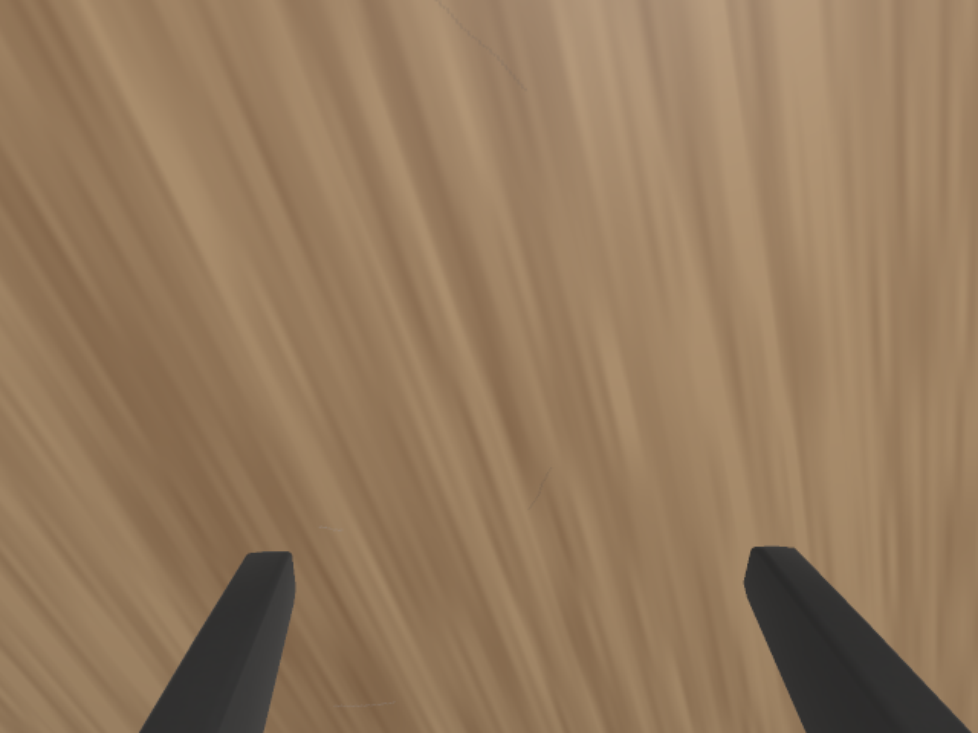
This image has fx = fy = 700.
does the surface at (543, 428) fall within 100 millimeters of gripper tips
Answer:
Yes
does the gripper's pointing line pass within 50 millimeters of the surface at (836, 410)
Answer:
No
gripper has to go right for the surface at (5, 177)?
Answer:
No
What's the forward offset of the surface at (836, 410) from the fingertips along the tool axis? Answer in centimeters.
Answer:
4.8 centimeters
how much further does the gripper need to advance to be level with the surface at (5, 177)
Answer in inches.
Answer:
1.8 inches
